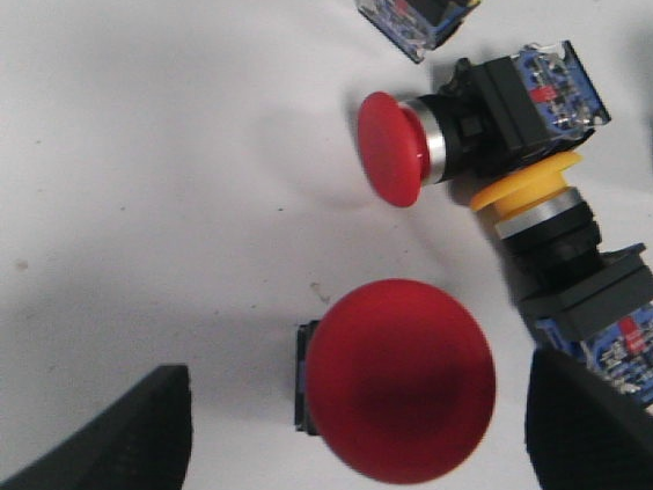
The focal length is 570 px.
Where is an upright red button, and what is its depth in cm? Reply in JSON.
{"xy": [401, 396], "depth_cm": 11.0}
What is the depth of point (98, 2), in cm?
19.5
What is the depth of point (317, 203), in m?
0.190
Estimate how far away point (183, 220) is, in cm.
18.2
